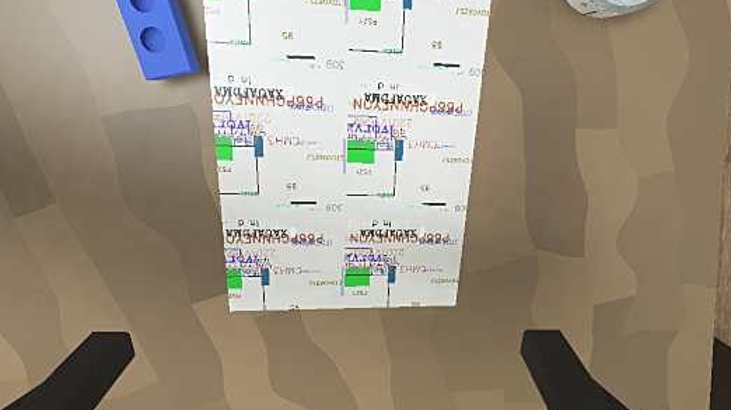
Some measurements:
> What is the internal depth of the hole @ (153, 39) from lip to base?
roughly 8 millimetres
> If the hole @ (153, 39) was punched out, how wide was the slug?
roughly 16 millimetres
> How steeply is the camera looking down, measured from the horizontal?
roughly 73°
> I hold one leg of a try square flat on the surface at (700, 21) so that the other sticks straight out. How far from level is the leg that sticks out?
roughly 90°
